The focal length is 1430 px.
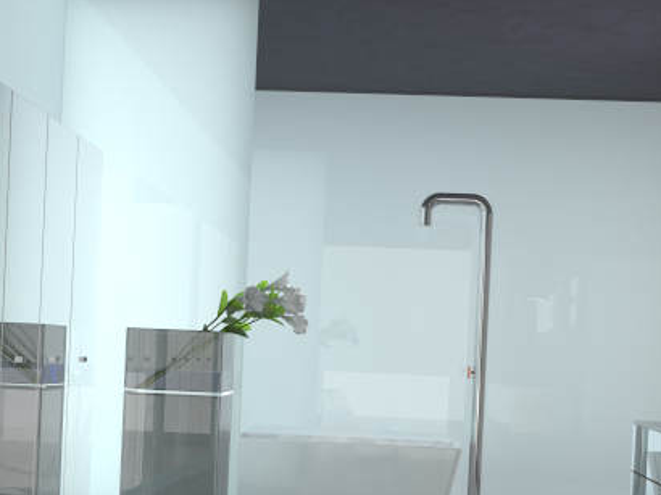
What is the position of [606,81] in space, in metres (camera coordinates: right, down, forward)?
(2.33, -1.39, 12.28)

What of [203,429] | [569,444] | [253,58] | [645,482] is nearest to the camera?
[645,482]

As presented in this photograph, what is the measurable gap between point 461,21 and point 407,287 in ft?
10.9

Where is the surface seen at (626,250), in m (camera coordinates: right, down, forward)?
(2.65, 0.04, 12.95)

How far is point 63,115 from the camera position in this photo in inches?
370

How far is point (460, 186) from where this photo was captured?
42.9 feet

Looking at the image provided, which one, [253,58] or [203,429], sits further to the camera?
[253,58]

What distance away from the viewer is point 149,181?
9346mm

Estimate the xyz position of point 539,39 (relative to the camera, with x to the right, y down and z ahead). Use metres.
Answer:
(1.55, -1.53, 10.83)

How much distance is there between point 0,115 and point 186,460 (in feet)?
8.66

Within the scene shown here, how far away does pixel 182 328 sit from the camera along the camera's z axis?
30.4 feet

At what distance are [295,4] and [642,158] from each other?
14.2ft

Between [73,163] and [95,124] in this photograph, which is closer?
[73,163]

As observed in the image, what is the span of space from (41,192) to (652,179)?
23.3ft

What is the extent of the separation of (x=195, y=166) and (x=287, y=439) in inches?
133

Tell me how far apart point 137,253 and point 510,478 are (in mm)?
4996

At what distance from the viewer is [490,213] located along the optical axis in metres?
12.3

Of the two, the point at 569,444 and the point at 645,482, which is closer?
the point at 645,482

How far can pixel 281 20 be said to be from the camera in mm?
10532

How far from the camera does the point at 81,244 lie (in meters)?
8.34

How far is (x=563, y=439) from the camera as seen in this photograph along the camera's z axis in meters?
12.8

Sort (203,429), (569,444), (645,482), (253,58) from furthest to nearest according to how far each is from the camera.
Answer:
(569,444) → (253,58) → (203,429) → (645,482)

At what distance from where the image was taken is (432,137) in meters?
13.1
